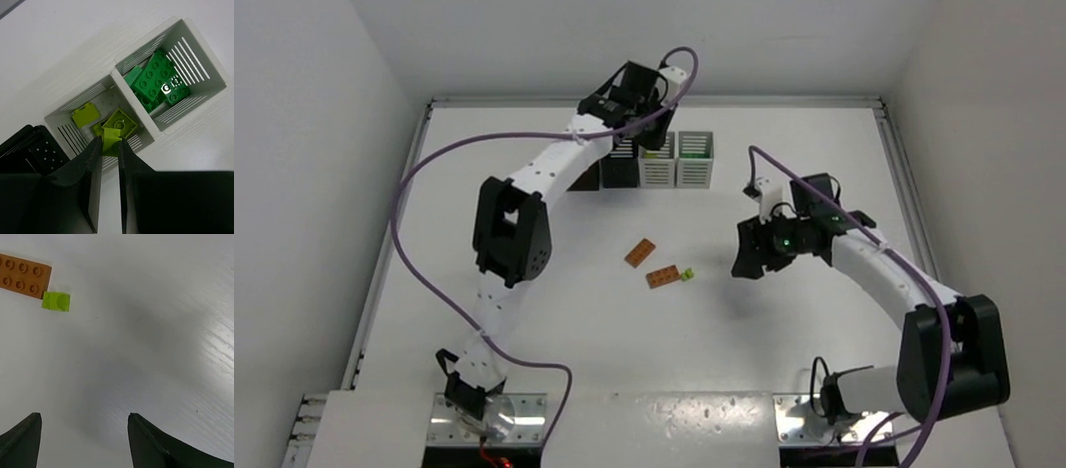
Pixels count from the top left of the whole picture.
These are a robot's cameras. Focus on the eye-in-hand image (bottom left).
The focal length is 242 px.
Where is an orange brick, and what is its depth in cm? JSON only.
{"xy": [20, 275], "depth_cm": 23.3}
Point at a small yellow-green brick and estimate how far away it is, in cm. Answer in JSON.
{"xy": [55, 301], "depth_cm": 22.2}
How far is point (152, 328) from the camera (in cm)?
20.7
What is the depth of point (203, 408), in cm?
20.5
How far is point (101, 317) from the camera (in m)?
0.221
